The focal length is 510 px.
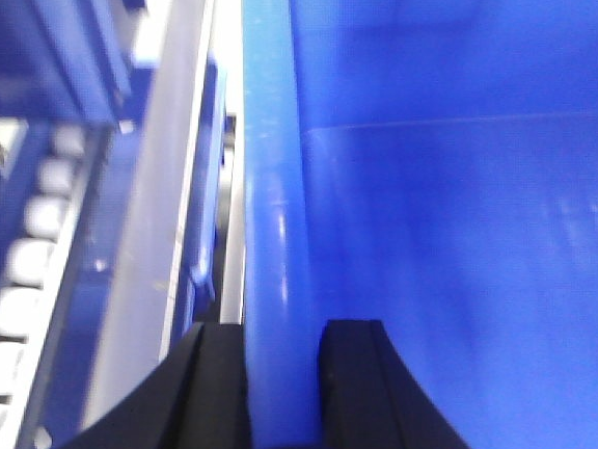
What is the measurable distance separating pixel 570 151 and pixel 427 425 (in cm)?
28.8

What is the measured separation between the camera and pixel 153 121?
36.4 centimetres

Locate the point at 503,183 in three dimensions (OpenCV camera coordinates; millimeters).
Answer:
(118, -24, 304)

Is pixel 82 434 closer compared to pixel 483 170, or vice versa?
pixel 82 434

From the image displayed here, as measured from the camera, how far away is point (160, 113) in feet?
1.223

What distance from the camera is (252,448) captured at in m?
0.089

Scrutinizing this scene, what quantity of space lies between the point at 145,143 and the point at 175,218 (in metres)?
0.057

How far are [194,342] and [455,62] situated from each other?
22.8cm

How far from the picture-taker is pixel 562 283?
11.36 inches

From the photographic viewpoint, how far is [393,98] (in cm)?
29.7

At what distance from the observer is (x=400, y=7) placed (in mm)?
231

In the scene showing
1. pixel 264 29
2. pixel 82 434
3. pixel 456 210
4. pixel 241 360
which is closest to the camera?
pixel 82 434

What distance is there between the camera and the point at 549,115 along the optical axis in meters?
0.324

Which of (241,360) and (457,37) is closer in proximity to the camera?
(241,360)

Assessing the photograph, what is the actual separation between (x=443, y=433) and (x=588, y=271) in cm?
25.6

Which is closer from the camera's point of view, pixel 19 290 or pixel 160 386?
pixel 160 386

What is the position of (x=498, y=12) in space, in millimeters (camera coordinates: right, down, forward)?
(93, -98, 241)

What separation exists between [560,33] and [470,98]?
0.058 metres

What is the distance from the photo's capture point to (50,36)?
32.9 cm

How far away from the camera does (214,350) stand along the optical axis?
0.102m

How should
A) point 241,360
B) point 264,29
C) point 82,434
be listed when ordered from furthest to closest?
point 264,29 → point 241,360 → point 82,434

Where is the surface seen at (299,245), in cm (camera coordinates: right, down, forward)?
(0.0, 0.5, 12.7)

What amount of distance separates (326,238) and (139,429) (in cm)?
22.6
